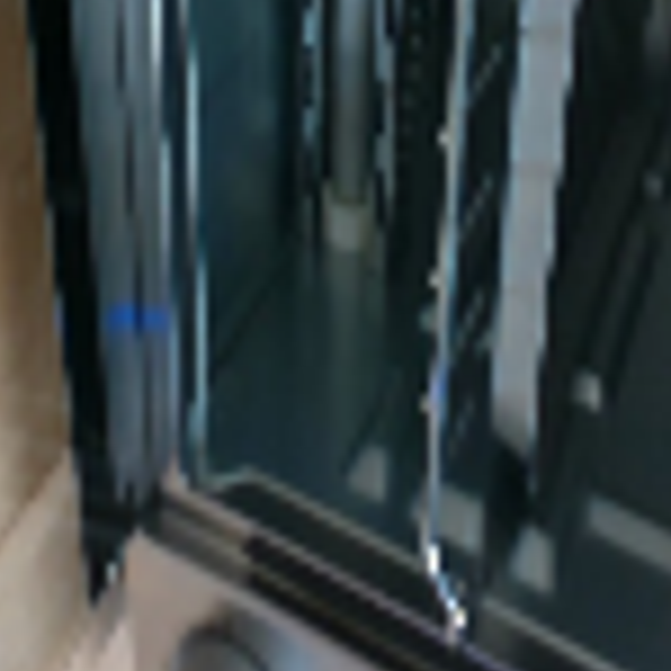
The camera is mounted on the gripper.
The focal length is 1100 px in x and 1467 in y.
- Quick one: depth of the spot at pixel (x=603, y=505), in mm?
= 292
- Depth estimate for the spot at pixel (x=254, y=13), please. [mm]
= 307
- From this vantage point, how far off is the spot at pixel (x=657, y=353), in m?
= 0.327
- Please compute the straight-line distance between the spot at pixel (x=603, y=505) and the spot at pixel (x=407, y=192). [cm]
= 9.4
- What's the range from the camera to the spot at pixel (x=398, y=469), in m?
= 0.297
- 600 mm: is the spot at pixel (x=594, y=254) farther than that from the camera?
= no
